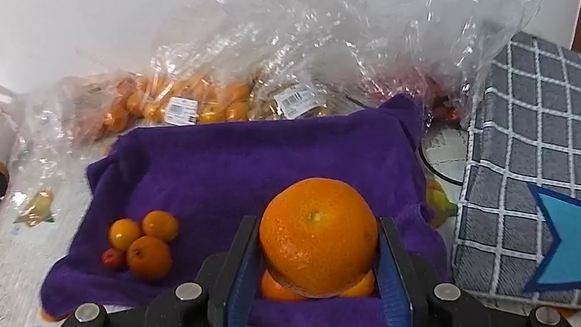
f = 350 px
<question>Would you say the big bright orange at pixel x=318, y=234 is closer to the viewer than the purple towel at pixel x=212, y=176, or farther from the viewer?</question>
<answer>Closer</answer>
<question>The big bright orange at pixel x=318, y=234: which way does the purple towel at pixel x=212, y=176 have to move to get there, right or left?</question>
<answer>Right</answer>
<question>Fingers open to 6.1 centimeters. Is the big bright orange at pixel x=318, y=234 narrow enough for them? True or false?</question>
<answer>True</answer>
